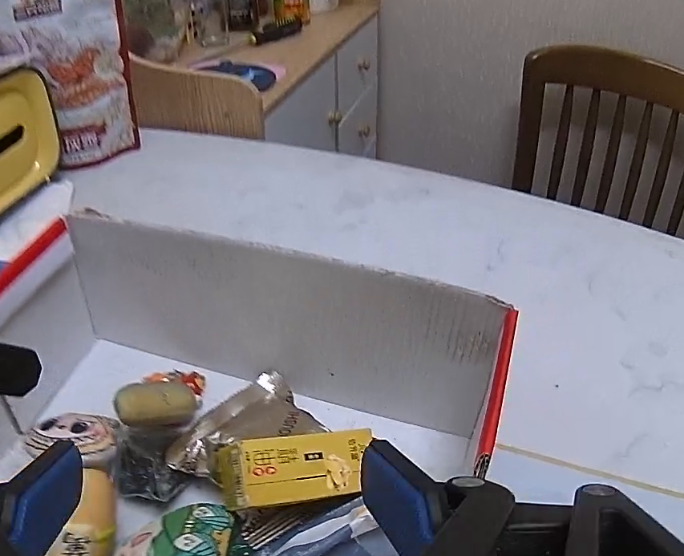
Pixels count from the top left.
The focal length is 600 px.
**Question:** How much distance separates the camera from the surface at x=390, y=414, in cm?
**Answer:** 36.1

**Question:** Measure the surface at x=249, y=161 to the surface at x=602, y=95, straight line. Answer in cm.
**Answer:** 73.4

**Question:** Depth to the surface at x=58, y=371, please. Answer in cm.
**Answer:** 36.5

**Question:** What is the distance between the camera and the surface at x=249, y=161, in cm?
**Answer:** 62.4

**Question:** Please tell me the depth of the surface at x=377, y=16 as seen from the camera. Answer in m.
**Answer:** 1.106

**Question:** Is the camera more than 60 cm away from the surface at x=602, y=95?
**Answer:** yes

